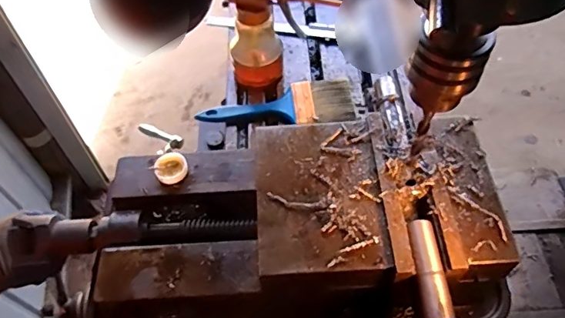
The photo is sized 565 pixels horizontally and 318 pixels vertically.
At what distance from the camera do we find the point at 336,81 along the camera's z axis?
25.02 inches

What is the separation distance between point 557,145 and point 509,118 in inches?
8.90

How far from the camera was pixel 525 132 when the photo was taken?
163.7 cm

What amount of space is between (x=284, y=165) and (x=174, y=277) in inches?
5.50

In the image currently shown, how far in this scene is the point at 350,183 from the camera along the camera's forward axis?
441 millimetres

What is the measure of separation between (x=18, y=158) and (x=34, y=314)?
39.6 centimetres

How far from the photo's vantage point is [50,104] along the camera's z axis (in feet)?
4.177

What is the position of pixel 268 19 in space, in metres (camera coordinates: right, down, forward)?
(-0.017, -0.167, 0.577)

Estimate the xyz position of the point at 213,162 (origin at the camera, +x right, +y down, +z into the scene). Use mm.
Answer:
(-71, 3, 503)

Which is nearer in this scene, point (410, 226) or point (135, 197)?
point (410, 226)

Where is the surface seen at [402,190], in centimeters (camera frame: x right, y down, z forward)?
(10.6, 2.7, 43.1)

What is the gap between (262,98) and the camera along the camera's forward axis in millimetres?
634

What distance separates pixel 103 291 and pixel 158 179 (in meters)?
0.114

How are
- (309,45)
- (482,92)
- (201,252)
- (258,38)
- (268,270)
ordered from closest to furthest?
(268,270), (201,252), (258,38), (309,45), (482,92)

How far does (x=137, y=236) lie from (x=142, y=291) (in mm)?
61

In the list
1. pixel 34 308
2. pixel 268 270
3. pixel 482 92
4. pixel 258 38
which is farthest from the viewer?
pixel 482 92

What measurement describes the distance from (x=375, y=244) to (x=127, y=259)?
22.3 centimetres

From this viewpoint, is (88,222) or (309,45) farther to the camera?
(309,45)

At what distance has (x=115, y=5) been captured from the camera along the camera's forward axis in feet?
0.370

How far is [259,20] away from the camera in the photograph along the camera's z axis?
0.564 metres

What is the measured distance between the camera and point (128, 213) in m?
0.484

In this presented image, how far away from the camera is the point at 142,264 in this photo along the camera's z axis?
44.7 centimetres
